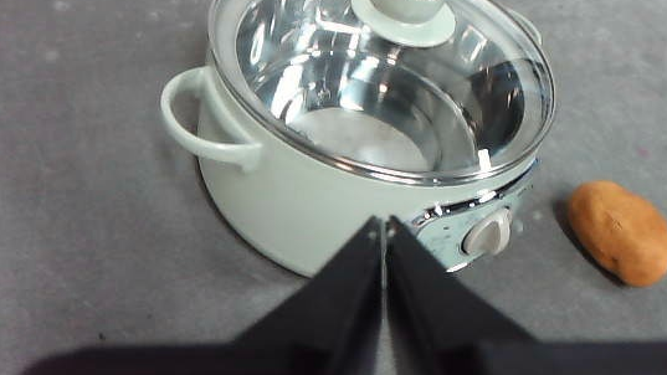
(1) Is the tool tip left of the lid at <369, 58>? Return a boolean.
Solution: False
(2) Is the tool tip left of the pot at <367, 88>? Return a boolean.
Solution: False
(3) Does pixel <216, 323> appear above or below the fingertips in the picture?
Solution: Below
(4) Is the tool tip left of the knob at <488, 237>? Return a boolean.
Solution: True
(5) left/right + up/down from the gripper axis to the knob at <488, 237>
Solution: 6.7 cm right, 12.1 cm down
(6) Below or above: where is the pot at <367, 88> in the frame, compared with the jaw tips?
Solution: Above
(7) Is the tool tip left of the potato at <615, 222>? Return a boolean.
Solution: True
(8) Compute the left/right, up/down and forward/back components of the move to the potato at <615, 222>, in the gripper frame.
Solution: 18.5 cm right, 16.2 cm down, 27.9 cm forward
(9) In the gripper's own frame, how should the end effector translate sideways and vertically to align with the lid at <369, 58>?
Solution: 1.2 cm left, 4.8 cm down
